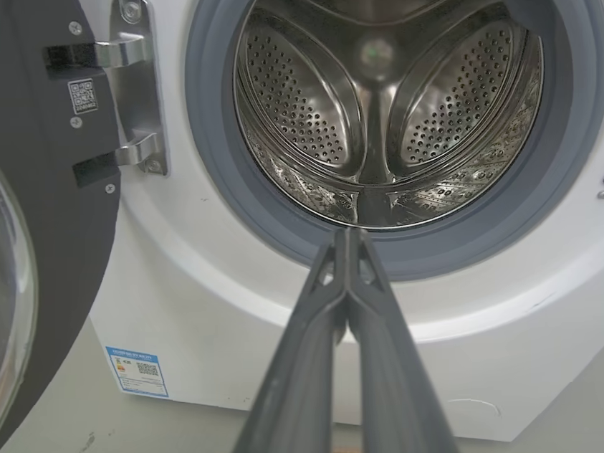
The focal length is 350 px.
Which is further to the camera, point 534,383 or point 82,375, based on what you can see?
point 82,375

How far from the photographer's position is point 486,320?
37.8 centimetres

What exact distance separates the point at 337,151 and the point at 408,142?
0.468ft

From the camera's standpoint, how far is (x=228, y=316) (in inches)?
16.72

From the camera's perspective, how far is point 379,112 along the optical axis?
64.0 cm

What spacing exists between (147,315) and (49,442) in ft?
0.893

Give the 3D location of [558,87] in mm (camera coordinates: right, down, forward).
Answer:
(223, -122, 278)

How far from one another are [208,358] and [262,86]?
473 mm

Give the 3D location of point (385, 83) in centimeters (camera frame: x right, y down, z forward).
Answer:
(14.6, -25.3, 61.2)

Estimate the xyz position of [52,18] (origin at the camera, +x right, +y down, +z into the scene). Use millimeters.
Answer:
(-143, -120, 219)

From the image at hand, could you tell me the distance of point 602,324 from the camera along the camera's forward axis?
1.147 feet

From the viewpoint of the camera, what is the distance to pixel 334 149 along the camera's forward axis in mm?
707

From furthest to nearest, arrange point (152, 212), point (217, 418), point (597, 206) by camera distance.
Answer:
point (217, 418), point (152, 212), point (597, 206)

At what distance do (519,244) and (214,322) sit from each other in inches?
13.64

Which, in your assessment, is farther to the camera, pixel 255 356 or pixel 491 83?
pixel 491 83

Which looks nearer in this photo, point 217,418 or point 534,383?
point 534,383

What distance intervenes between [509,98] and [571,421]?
58.9cm

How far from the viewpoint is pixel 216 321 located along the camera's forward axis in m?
0.433

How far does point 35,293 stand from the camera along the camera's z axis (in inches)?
7.01

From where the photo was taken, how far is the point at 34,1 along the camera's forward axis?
0.680ft

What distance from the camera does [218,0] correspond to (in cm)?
25.8

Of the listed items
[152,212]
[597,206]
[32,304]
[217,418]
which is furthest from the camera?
[217,418]

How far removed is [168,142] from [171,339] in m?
0.257
